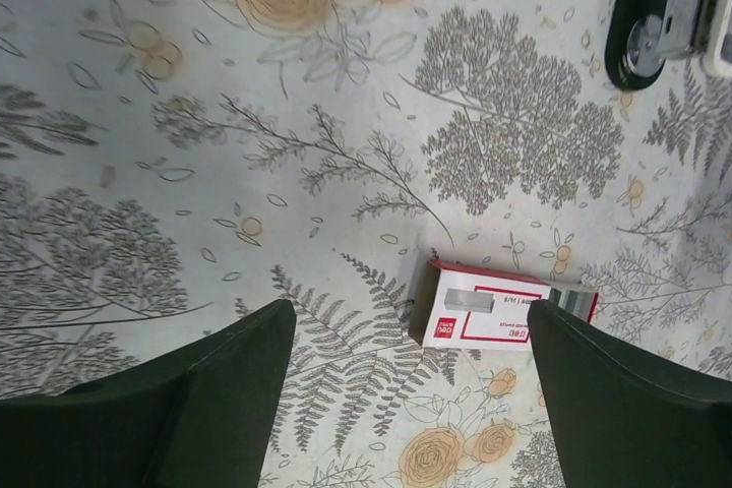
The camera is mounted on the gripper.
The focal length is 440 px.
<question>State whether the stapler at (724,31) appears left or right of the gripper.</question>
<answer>Right, no doubt.</answer>
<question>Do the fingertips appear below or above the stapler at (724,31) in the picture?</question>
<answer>The fingertips appear below the stapler at (724,31) in the picture.</answer>
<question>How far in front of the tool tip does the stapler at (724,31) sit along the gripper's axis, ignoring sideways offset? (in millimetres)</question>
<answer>Approximately 167 millimetres.</answer>
